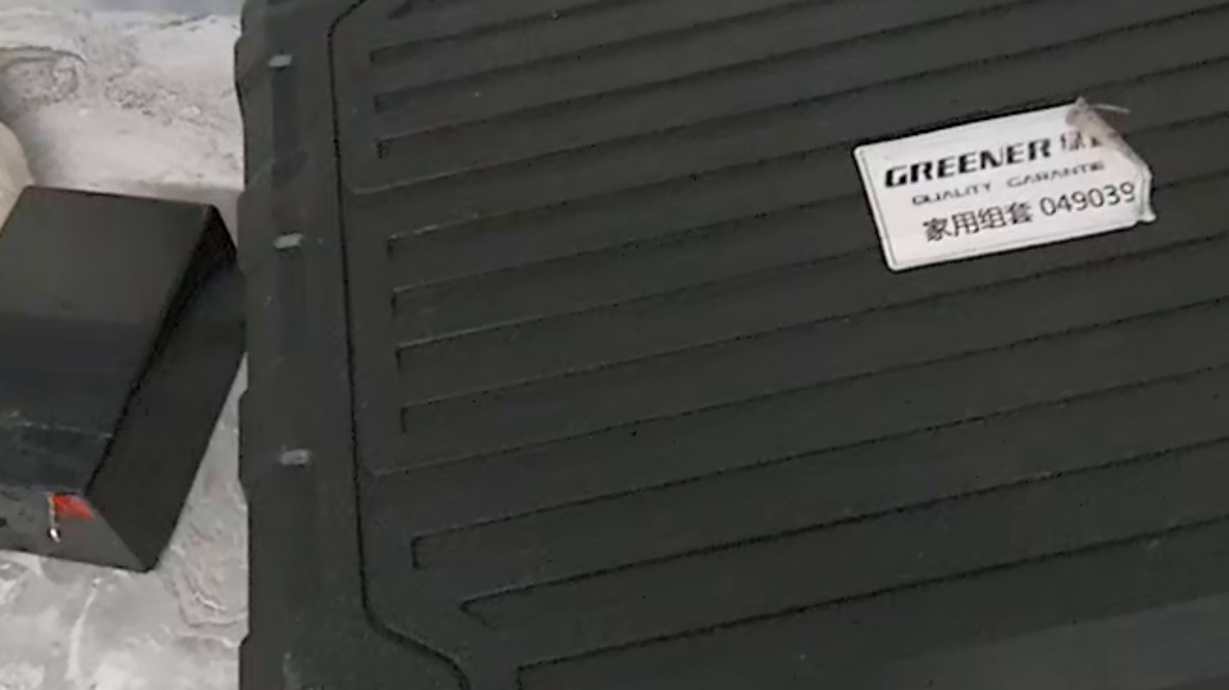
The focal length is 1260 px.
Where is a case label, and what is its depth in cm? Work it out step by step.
Position in the image: (1026, 179)
Opposite edges: (872, 208), (1139, 158)
Span in pixels = sqrt((1139 - 872)**2 + (208 - 158)**2) = 272 px
Real span ~ 6.7 cm
Distance = focal length * real span / span in pixels = 1260 * 6.7 / 272 = 31.0 cm
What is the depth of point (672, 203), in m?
0.324
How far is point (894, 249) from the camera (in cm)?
30.9
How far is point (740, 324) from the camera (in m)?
0.303
